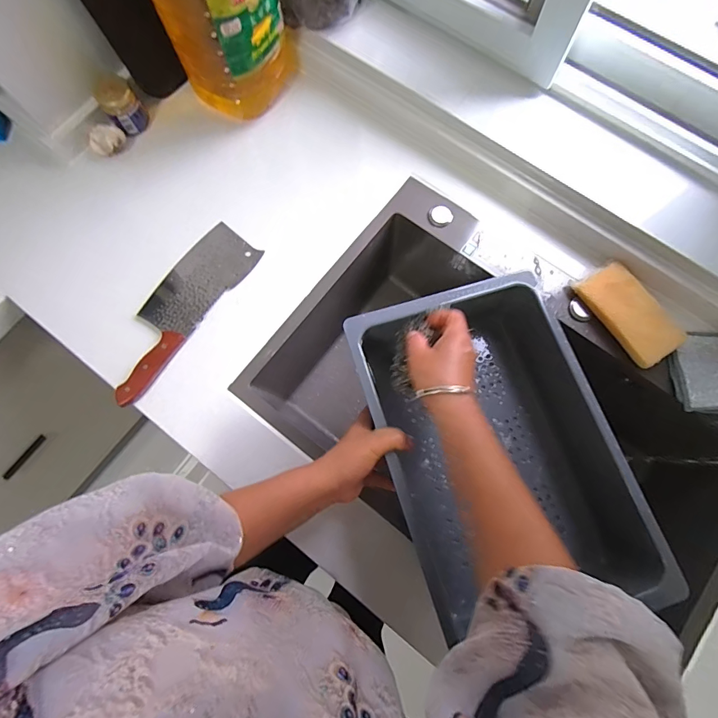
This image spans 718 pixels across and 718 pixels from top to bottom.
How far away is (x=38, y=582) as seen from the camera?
277 millimetres

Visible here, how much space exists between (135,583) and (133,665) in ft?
0.146

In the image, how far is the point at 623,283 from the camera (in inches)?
22.36

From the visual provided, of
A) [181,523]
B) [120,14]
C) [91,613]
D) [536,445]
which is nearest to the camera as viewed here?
[91,613]

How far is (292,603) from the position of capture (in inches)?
13.60

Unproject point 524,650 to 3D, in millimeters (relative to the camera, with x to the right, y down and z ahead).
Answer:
(103, 182, 246)

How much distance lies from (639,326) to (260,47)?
0.673 meters

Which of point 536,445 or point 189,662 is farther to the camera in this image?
point 536,445

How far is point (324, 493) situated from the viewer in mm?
398

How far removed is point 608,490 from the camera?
47.5 centimetres

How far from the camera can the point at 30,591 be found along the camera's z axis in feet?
0.869

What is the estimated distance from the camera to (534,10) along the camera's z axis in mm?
527

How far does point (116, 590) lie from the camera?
9.36 inches

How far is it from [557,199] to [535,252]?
0.122 meters

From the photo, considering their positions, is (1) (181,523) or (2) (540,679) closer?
(2) (540,679)

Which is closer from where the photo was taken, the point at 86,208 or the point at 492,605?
the point at 492,605

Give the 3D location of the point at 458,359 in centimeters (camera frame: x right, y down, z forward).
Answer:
(10.0, 0.0, 40.1)

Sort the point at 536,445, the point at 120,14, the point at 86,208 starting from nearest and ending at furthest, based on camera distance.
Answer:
the point at 536,445 < the point at 120,14 < the point at 86,208

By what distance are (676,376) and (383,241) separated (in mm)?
473

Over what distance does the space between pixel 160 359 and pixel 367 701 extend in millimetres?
483

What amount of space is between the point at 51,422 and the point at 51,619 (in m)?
0.937

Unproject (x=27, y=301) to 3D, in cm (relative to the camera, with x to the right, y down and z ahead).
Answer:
(-71.7, -12.5, 85.6)

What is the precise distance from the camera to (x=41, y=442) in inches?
37.36
